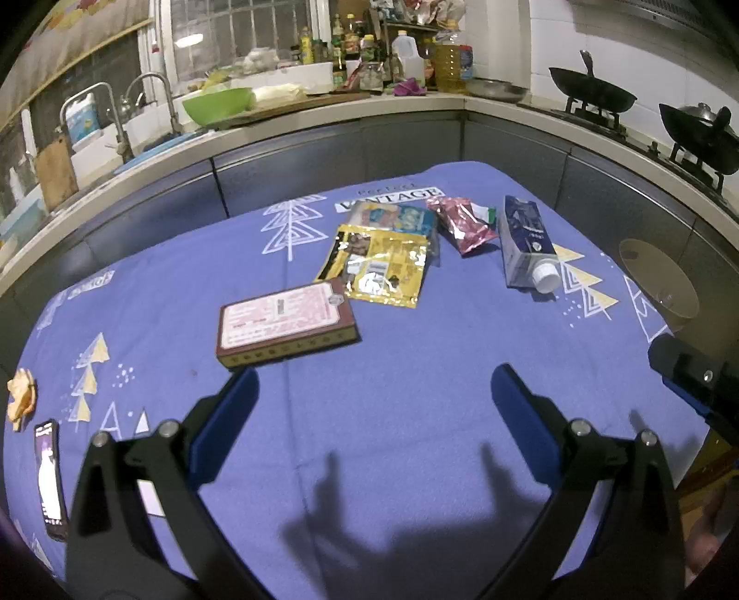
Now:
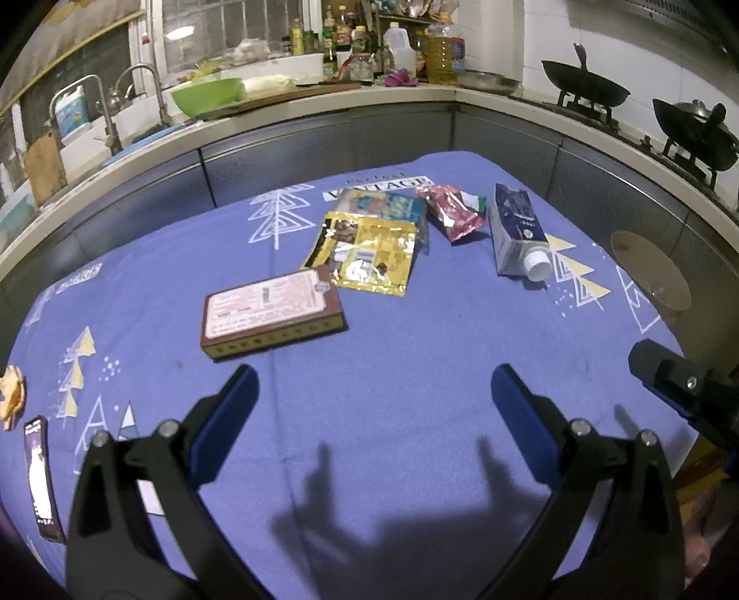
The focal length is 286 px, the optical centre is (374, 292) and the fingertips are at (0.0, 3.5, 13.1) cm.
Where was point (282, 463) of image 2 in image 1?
[295, 469]
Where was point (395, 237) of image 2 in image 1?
[406, 250]
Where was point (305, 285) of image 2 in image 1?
[319, 297]
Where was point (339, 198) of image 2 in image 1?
[351, 210]
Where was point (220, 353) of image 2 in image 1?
[235, 362]
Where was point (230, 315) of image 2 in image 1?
[245, 326]
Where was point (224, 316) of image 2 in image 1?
[239, 327]
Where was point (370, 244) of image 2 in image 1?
[382, 257]
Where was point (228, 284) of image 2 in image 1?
[243, 295]
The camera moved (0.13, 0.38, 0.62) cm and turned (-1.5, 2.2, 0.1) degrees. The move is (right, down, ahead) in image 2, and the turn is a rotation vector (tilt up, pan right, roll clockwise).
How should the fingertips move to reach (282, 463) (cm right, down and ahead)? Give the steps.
Same point in image 1: (295, 469)
Lens distortion: too large to triangulate
Estimated depth ≈ 15.9 cm
Right of the camera ≈ -6.2 cm
Down from the camera ≈ 11.5 cm
From the fingertips = (right, down, depth) - fingertips = (-6.2, 11.5, 15.9) - (0.0, 3.5, 13.1) = (-6.2, 8.0, 2.8) cm
Would closing now pinch that exact spot? no
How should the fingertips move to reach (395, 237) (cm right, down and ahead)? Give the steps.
Same point in image 1: (406, 250)
Lens distortion: small
Corrected for the turn = (406, 250) rotated by (1.5, -2.2, -0.1) degrees = (395, 242)
Disparity in y = 242 - 237 = 5 px, too small to triangulate
Estimated depth ≈ 28.3 cm
Right of the camera = (x - centre x) × depth / focal length = (395 - 374) × 28.3 / 286 = 2.1 cm
Down from the camera = (y - centre y) × depth / focal length = (237 - 292) × 28.3 / 286 = -5.4 cm
From the fingertips = (right, down, depth) - fingertips = (2.1, -5.4, 28.3) - (0.0, 3.5, 13.1) = (2.1, -8.9, 15.2) cm
Would closing now pinch that exact spot? no
